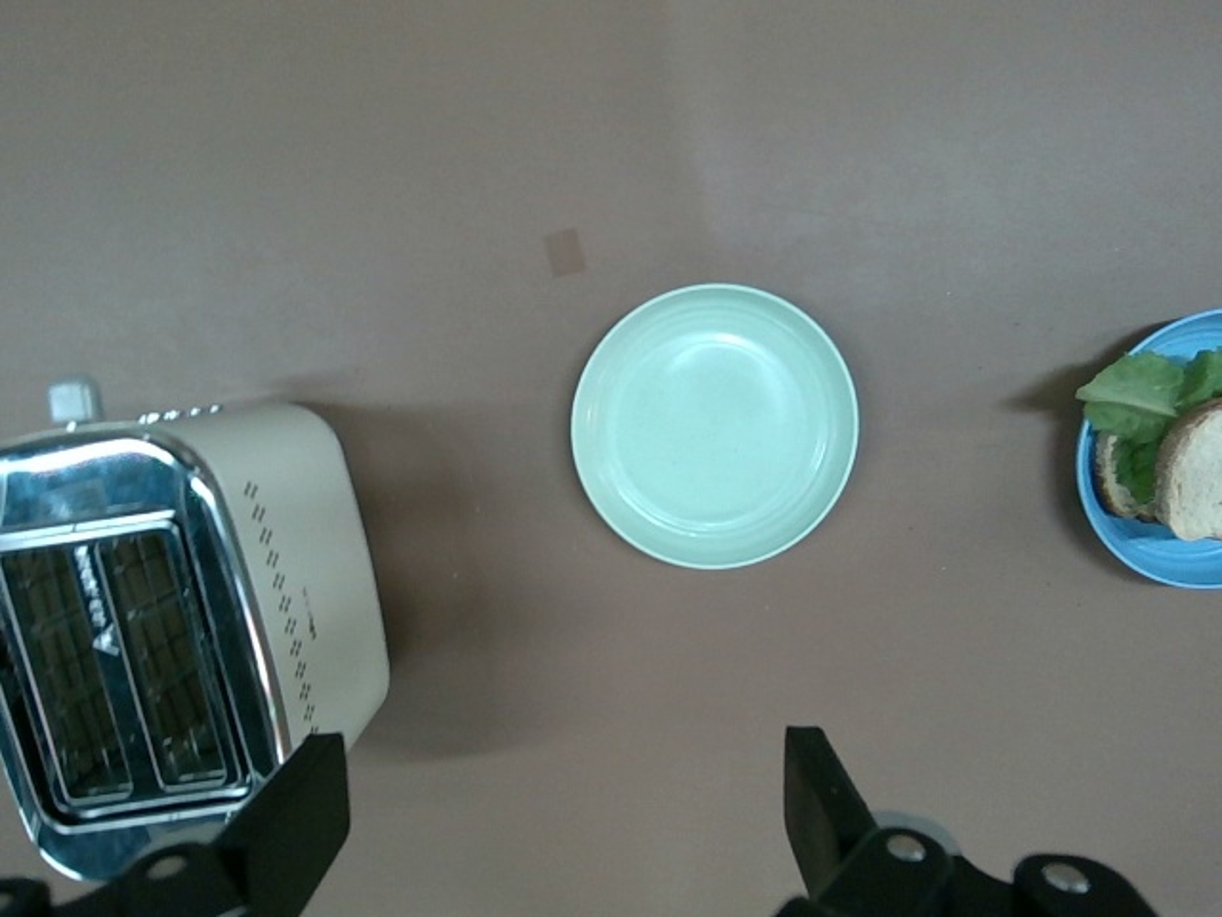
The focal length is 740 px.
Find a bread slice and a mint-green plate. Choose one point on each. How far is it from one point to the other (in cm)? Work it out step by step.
Bread slice: pixel (1190, 453), depth ≈ 49.1 cm
Mint-green plate: pixel (715, 405), depth ≈ 53.0 cm
Gap in the image plane ≈ 31.6 cm
Depth gap = 53.0 - 49.1 = 3.9 cm
Total distance = √(gap in the image plane² + depth gap²) = √(31.6² + 3.9²) = 31.8 cm
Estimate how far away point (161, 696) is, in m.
0.399
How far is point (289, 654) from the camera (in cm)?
40.7
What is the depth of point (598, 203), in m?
0.514
